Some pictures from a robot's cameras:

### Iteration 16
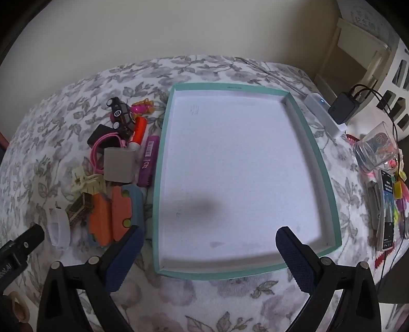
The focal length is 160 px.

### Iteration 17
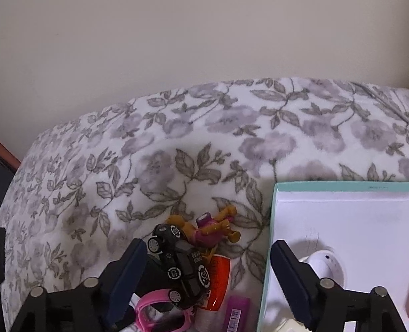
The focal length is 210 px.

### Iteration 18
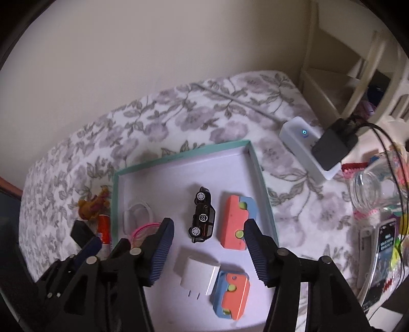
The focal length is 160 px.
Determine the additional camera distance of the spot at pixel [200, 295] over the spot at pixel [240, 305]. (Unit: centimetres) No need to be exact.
3cm
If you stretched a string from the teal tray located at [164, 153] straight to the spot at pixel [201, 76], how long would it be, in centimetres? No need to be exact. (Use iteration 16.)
23cm
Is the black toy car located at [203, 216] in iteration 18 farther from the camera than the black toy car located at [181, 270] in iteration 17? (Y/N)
Y
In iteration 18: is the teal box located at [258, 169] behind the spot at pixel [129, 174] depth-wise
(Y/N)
N
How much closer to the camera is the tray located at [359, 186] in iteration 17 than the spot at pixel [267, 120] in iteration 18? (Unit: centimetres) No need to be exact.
11cm
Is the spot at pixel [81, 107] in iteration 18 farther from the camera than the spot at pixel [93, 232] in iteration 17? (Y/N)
Y
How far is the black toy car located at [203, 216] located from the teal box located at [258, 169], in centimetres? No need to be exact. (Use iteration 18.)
10cm
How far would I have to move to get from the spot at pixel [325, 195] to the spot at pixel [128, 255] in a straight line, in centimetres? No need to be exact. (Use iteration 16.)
25cm
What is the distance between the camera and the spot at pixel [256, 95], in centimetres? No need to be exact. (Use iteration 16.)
28cm
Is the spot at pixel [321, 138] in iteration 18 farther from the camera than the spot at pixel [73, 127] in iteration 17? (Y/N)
N
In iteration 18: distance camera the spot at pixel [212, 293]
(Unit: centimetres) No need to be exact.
18cm
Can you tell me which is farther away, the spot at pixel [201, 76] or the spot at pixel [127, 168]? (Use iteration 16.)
the spot at pixel [201, 76]
